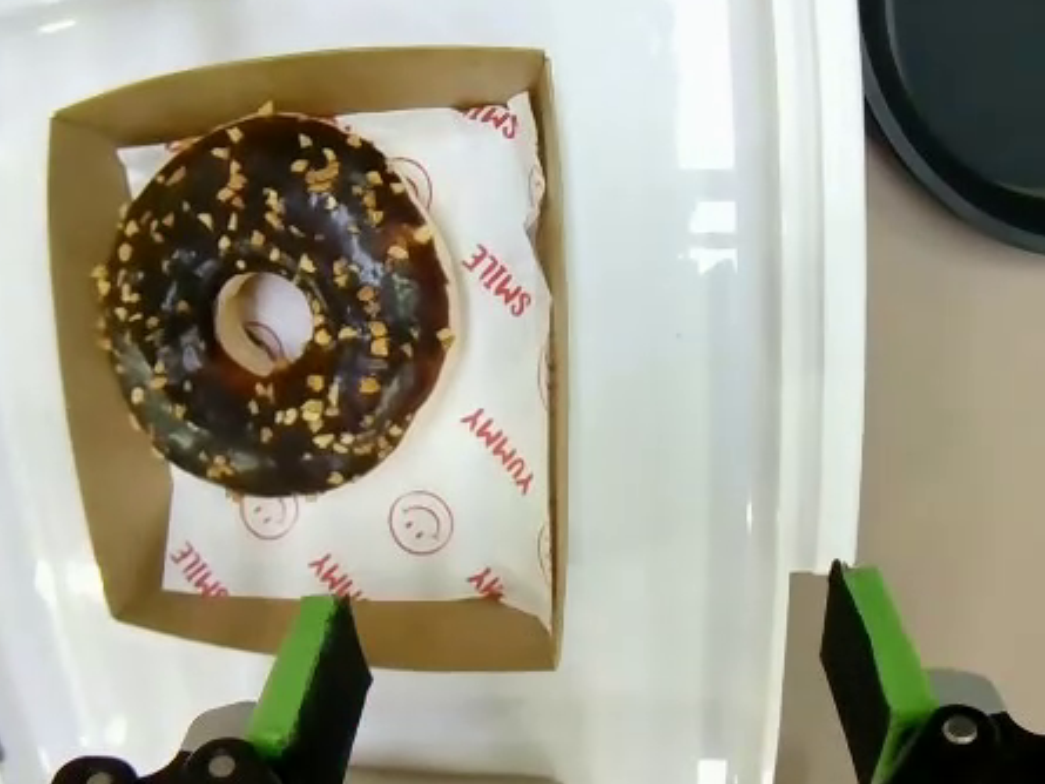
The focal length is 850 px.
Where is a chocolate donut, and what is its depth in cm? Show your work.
Pixel: (294, 198)
Endpoints: (211, 134), (342, 483)
Size in pixels = √((342 - 211)² + (483 - 134)²) = 373 px
True size ≈ 8.8 cm
Depth = focal length × true size / size in pixels = 850 × 8.8 / 373 = 20.1 cm
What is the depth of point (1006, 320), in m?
0.20
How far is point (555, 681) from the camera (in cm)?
22.9
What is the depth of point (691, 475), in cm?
21.2
